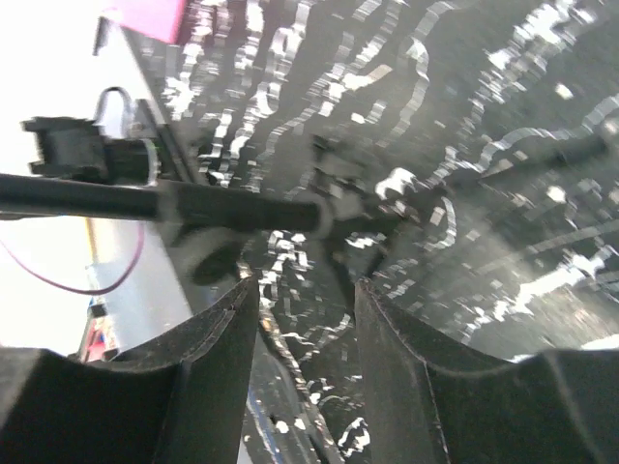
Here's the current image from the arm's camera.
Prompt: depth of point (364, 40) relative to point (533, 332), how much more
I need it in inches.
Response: 2.3 in

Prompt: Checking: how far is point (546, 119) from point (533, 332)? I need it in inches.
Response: 4.3 in

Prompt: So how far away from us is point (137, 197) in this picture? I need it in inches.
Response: 4.7 in

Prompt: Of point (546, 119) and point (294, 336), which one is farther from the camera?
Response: point (294, 336)

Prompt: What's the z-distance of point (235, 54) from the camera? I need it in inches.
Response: 14.5 in

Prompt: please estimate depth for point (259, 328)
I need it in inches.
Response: 15.7 in

